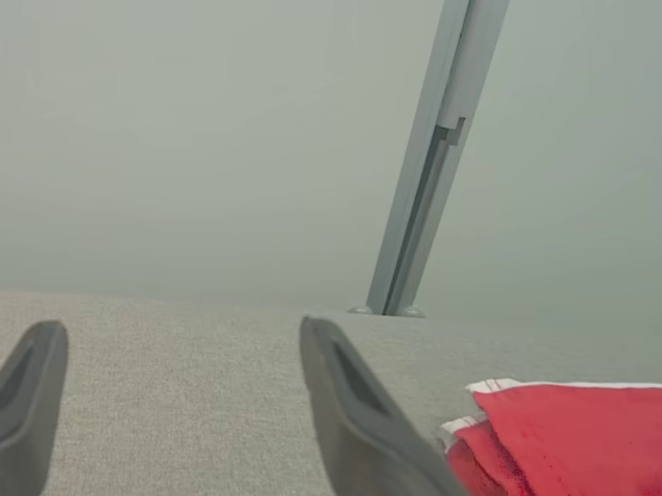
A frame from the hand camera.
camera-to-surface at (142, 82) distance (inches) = 25.1
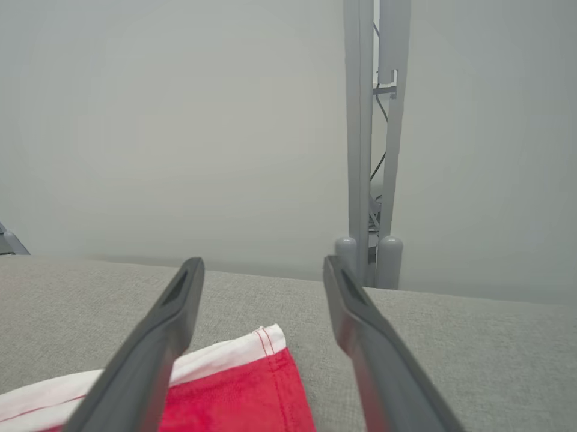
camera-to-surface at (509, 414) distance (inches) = 6.5
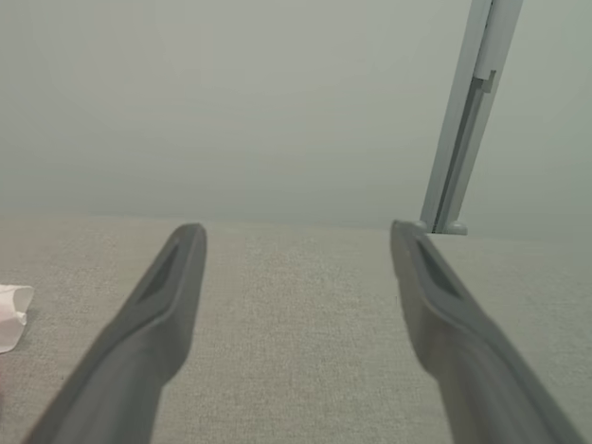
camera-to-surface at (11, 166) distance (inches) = 26.9
